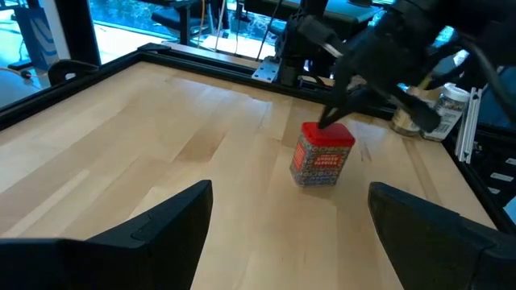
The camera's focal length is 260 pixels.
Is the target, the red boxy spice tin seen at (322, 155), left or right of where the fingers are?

right

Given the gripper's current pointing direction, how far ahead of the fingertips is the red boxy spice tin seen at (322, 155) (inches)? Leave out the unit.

8.6

